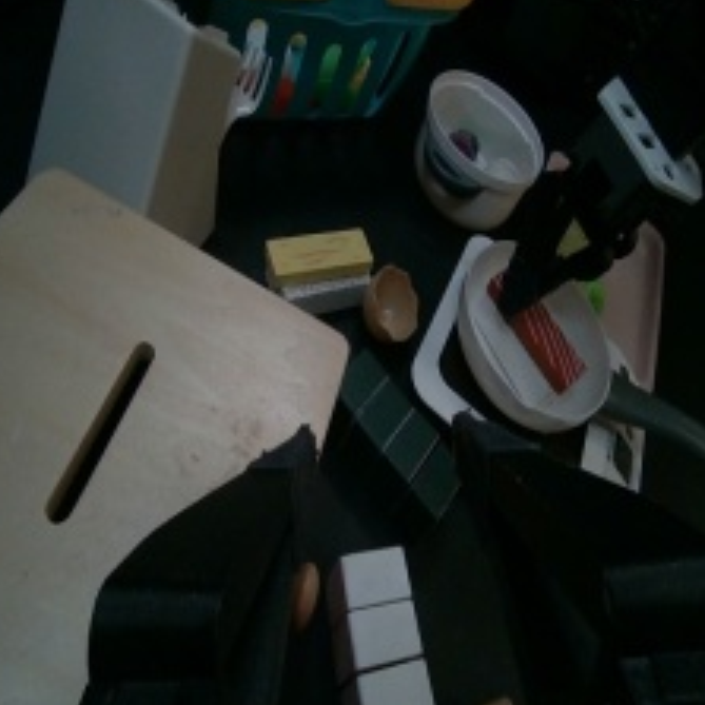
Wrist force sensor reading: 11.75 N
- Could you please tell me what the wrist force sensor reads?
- The wrist force sensor reads 11.75 N.
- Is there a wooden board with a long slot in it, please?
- Yes, there is.
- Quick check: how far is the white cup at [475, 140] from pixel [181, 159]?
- ~316 mm.
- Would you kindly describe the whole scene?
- Several household and toy-like items sit on a dark surface in dim light, including a pale slotted board, a broken eggshell-like piece, some blocks and a white-lined pan holding a red striped item. A teal basket and a white tub are towards the back. Dark gripper fingers reach in from the bottom, and another dark gripper reaches into the pan.
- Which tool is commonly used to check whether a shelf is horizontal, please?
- A spirit level.
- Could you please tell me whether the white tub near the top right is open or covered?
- The white tub is open at the top.
